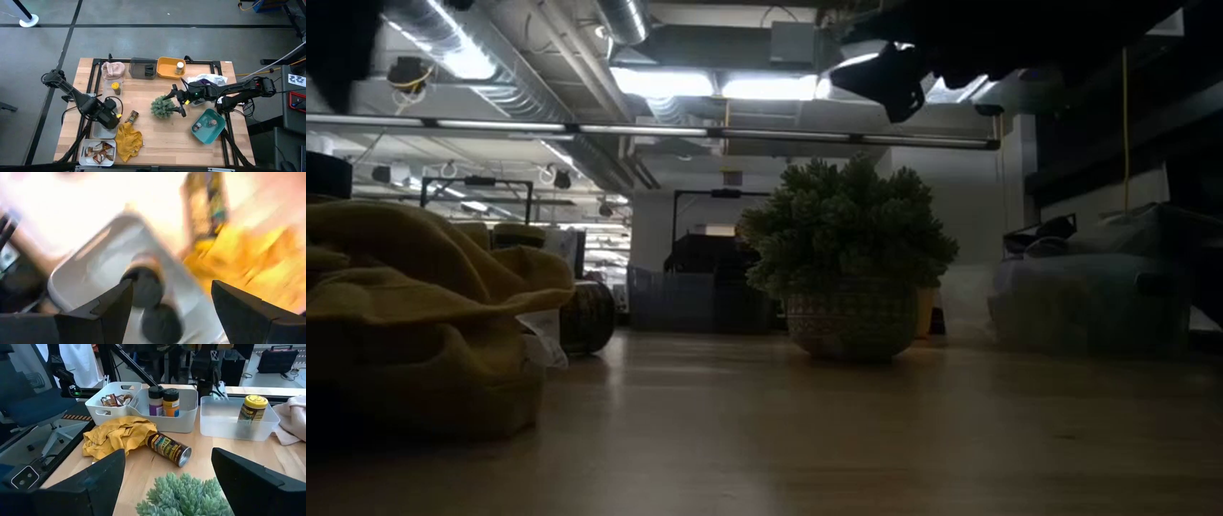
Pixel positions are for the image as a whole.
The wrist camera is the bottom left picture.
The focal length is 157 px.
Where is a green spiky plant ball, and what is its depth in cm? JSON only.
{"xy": [184, 494], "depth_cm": 16.1}
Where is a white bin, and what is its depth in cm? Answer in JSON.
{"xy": [184, 420], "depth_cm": 42.9}
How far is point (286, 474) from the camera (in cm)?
32.6
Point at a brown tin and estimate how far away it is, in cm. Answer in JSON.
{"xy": [168, 449], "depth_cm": 35.8}
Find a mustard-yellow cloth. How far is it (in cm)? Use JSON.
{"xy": [119, 437], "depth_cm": 37.6}
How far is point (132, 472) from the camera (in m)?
0.360
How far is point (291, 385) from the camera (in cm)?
253.7
